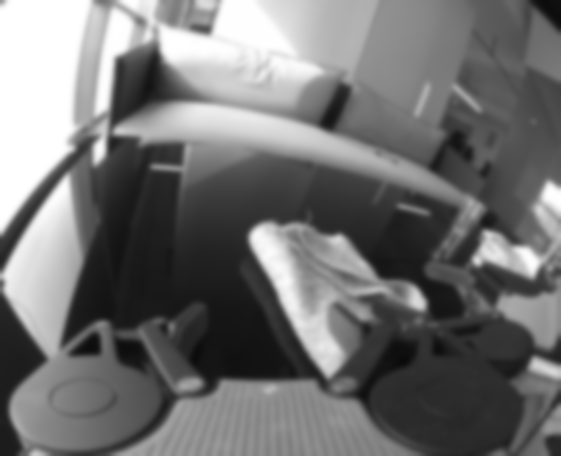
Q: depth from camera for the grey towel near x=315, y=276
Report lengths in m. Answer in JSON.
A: {"value_m": 0.201}
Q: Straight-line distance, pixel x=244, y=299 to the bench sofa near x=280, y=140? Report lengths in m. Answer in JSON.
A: {"value_m": 0.735}
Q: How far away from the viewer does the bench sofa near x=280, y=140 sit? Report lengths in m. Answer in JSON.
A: {"value_m": 0.829}
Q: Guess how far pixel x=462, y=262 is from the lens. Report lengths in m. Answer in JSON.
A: {"value_m": 0.420}
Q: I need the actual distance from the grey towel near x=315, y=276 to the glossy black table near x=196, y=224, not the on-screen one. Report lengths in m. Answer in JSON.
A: {"value_m": 0.141}
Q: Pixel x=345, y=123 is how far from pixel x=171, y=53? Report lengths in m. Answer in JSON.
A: {"value_m": 1.071}
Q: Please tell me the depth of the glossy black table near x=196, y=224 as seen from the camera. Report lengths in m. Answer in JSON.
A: {"value_m": 0.272}
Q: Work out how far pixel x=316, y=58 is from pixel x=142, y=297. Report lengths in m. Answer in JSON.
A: {"value_m": 1.691}
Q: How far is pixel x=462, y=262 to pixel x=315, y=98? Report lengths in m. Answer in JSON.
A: {"value_m": 1.140}
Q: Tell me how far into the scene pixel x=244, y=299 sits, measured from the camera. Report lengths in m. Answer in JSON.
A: {"value_m": 0.212}
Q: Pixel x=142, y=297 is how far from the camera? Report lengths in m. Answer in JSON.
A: {"value_m": 0.184}
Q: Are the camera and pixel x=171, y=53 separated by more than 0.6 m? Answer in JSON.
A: {"value": true}
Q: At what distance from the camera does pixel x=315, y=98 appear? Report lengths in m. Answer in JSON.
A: {"value_m": 1.212}
